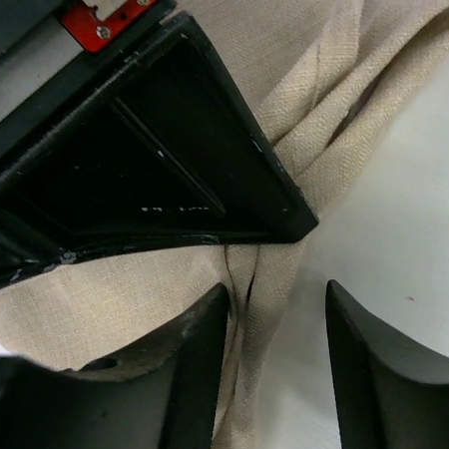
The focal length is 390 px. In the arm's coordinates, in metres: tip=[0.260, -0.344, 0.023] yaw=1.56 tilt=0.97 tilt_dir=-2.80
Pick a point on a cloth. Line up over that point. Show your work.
Cloth: at (324, 70)
Where the gripper would land: (274, 289)
Gap right in the picture ~ 0.023 m
Gap up in the picture ~ 0.078 m
Picture right, in the arm's axes = (cos(yaw), sin(yaw)) = (cos(1.56), sin(1.56)) = (0.011, 1.000)
Picture up, in the arm's axes = (-sin(yaw), cos(yaw)) = (-1.000, 0.011)
Move = gap right * picture right + gap up * picture up = 0.023 * (0.011, 1.000) + 0.078 * (-1.000, 0.011) = (-0.078, 0.024) m
Target = tip + move = (0.260, -0.344) + (-0.078, 0.024) = (0.182, -0.320) m
Length of the move = sqrt((-0.078)**2 + 0.024**2) = 0.082 m
Lined up before the move (within 0.02 m)? 0.082 >= 0.02, so no
